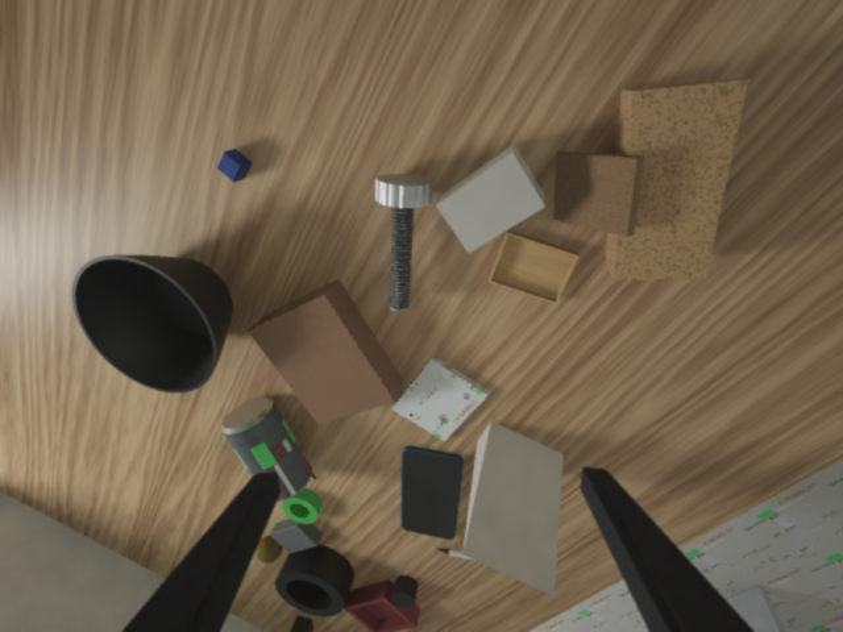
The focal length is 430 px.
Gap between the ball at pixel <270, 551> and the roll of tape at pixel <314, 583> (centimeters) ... 1.3 cm
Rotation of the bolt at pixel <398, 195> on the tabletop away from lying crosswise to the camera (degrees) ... 86°
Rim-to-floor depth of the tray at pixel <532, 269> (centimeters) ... 0.8 cm
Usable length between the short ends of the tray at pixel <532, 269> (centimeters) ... 6.3 cm
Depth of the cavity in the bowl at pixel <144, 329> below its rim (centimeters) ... 7.2 cm
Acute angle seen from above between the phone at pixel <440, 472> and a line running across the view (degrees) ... 88°
